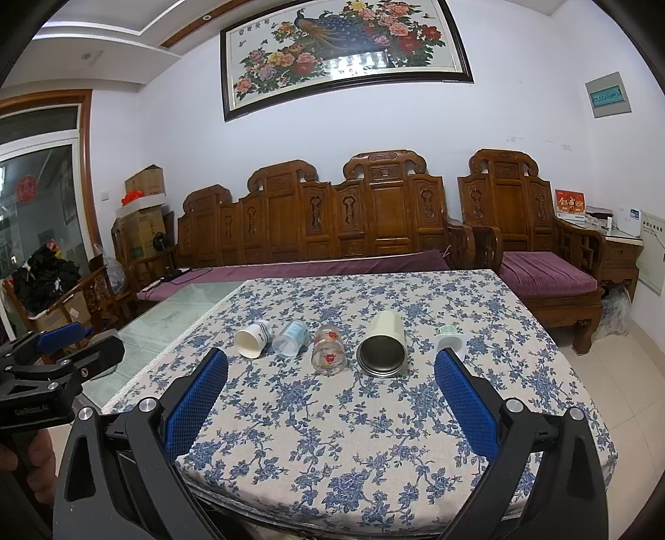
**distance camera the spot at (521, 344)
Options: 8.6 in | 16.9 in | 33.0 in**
16.9 in

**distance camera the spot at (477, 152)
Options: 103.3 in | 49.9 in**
49.9 in

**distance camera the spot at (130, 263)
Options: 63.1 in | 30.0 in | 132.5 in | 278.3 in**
63.1 in

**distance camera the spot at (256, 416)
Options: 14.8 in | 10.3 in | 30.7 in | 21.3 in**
14.8 in

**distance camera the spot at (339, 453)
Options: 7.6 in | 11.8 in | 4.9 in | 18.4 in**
11.8 in

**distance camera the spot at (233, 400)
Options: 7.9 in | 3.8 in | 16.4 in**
16.4 in

